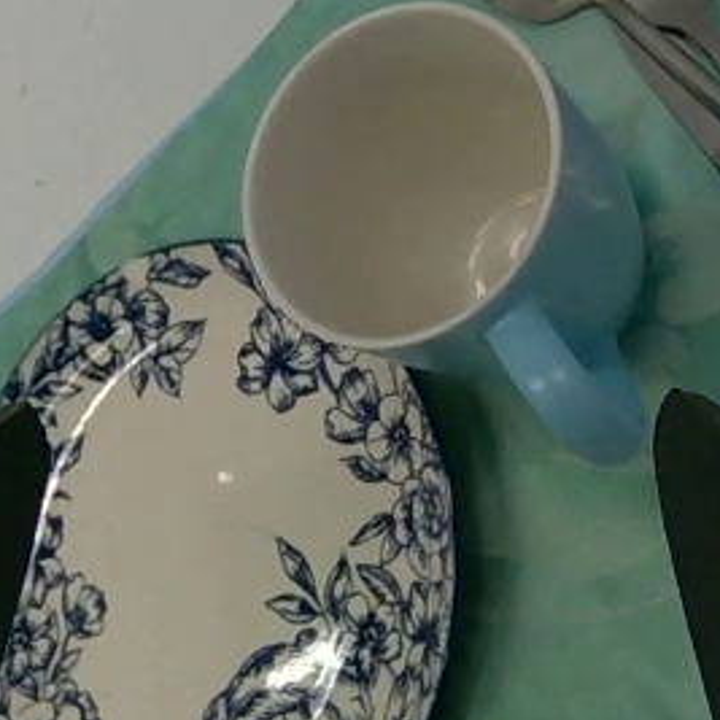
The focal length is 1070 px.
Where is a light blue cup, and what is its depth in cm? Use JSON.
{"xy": [438, 211], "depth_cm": 30.0}
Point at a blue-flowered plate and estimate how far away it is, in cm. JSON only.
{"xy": [227, 656], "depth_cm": 34.6}
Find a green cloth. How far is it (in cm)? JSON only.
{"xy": [570, 710], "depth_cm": 29.1}
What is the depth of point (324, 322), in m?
0.24
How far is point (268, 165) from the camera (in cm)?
26.1
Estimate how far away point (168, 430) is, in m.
0.38
